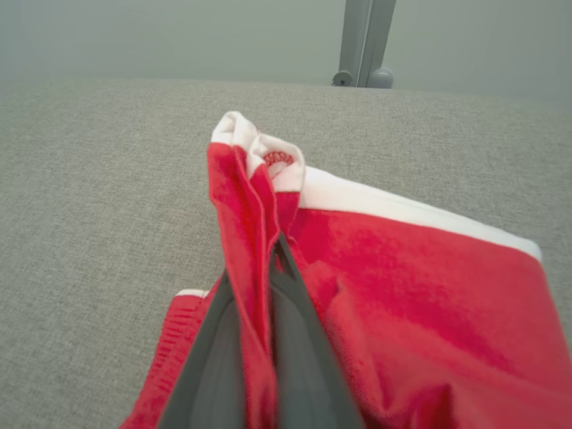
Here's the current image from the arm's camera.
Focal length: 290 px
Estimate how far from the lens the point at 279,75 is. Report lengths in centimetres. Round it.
57 centimetres
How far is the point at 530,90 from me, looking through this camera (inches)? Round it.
20 inches
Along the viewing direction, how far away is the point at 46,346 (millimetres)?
132 millimetres
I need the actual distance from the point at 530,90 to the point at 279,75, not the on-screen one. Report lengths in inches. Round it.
17 inches
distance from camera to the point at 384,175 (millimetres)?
200 millimetres
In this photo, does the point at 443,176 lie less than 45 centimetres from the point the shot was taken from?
yes
